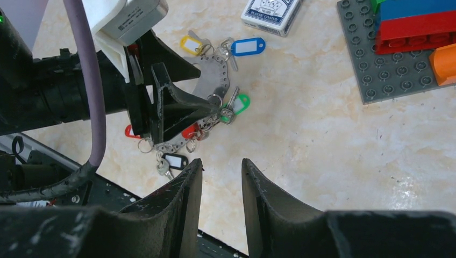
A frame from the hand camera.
Input: Which sideways move, left or right, gets the gripper away from the green tag @ (242, 99)?
Output: left
Input: The direction from the green tag @ (242, 99) to the yellow tag @ (190, 44) in the image: down or up?
Output: up
Input: Judging by the image, which way, down or up, should the blue tag @ (247, 47) go to reach the green tag @ (242, 99)?
Output: down
Input: If the gripper were moved 0.07 m forward, would its fingertips stop short of the green tag @ (242, 99)?
Output: yes
